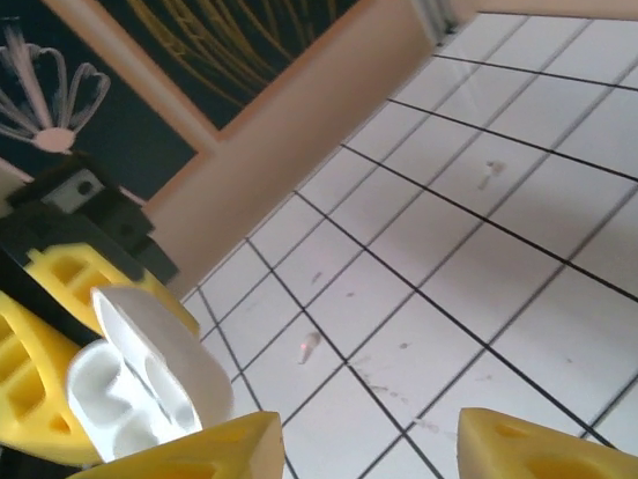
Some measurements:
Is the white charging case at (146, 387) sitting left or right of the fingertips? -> left
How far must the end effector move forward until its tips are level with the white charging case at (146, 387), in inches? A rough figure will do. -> about 1 in
